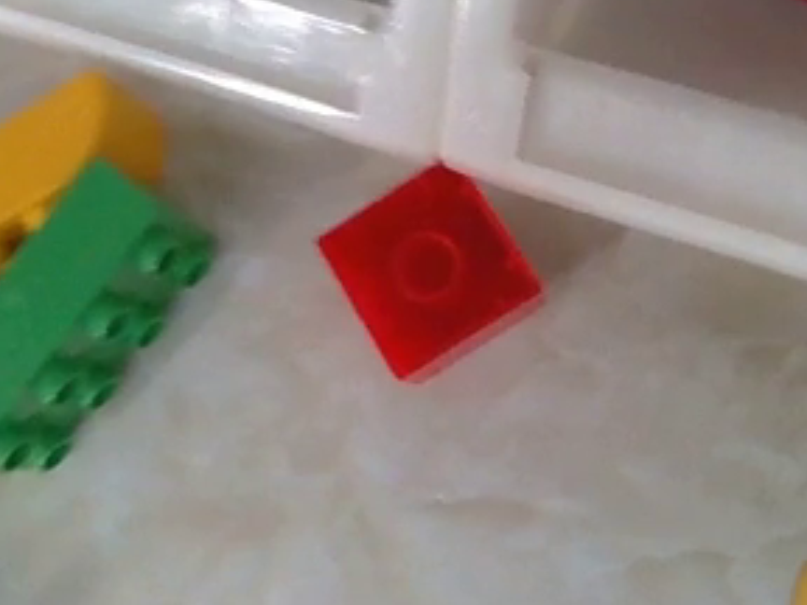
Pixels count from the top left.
To switch this shot from landscape to portrait, suppose you rotate it a quarter turn to the left, counterclockwise. Would the green brick at pixel (37, 357) then sit below or above the red lego at pixel (430, 267)?
(a) below (b) above
Answer:
a
Drag the green brick at pixel (37, 357) horizontally toward the nearest side edge of the frame. Which of its sides is at the front, right or left?
(a) left (b) right
Answer:
a
